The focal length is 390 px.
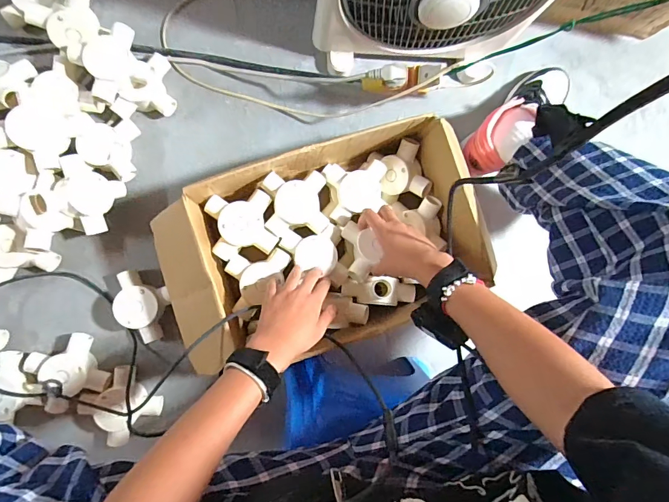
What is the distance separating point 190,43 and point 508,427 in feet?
2.33

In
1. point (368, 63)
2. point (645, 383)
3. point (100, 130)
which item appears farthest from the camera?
point (368, 63)

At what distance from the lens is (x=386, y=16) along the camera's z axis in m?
0.56

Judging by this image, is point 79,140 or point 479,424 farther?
point 79,140

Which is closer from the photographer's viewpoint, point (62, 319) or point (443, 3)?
point (443, 3)

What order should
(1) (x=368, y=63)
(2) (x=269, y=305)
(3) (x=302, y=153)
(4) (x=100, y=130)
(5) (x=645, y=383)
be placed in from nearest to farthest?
(5) (x=645, y=383) < (2) (x=269, y=305) < (3) (x=302, y=153) < (4) (x=100, y=130) < (1) (x=368, y=63)

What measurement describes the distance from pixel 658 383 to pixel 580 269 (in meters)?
0.17

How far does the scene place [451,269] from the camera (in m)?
0.45

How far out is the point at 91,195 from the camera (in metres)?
0.57

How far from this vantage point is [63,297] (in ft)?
2.02

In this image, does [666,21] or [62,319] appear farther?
[666,21]

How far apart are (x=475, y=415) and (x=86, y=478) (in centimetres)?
36.9

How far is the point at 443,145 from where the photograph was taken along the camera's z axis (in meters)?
0.56

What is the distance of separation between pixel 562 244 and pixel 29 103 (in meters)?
0.74

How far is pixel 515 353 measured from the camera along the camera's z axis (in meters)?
0.37

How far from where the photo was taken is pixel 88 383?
586 millimetres

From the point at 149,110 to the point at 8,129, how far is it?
0.18m

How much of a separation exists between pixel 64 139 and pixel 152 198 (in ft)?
0.47

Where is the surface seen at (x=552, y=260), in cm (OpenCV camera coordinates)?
(28.3, 1.2, 51.0)

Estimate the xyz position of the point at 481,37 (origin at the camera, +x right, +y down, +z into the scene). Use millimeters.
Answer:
(238, -346, 634)

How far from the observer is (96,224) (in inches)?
22.95

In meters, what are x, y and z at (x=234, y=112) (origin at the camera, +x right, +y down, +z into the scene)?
(-0.171, -0.238, 0.672)

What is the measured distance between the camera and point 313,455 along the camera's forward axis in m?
0.42
